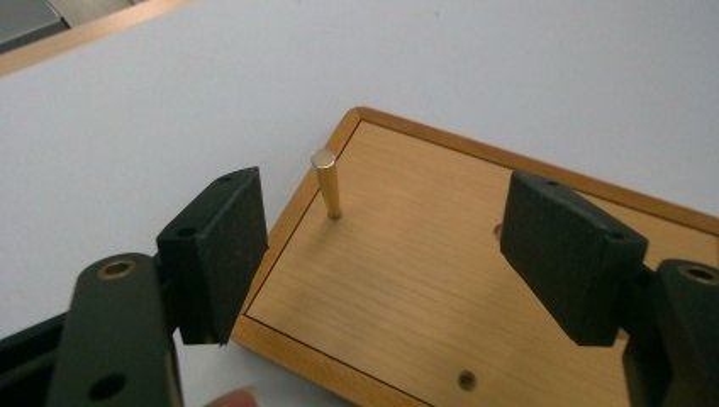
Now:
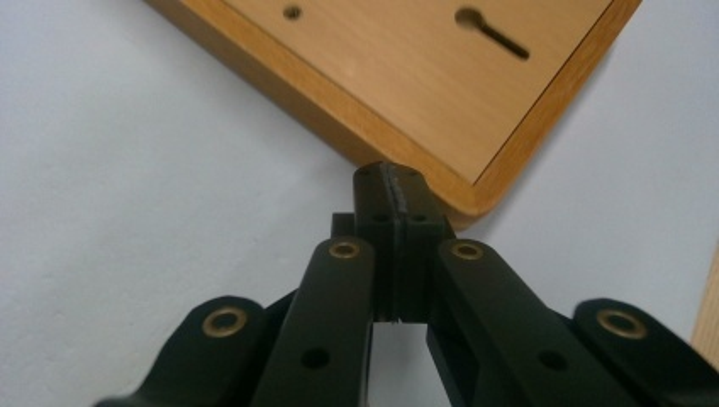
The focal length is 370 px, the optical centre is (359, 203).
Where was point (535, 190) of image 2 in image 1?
out of view
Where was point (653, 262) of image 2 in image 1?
out of view
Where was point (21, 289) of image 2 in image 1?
out of view
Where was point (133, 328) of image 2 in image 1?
out of view
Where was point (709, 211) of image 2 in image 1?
out of view
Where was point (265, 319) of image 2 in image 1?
on the gripper
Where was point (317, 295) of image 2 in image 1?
on the gripper
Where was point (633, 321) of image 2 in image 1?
on the gripper
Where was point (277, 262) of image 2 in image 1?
out of view
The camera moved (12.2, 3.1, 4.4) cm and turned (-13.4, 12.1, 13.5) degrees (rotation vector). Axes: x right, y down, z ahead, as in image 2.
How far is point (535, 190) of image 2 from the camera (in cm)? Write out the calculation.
Match in image 1: out of view, so can't triangulate
Depth by eye ≈ 12.6 cm
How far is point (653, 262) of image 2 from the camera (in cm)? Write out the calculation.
Match in image 1: out of view, so can't triangulate
Depth by eye ≈ 12.1 cm
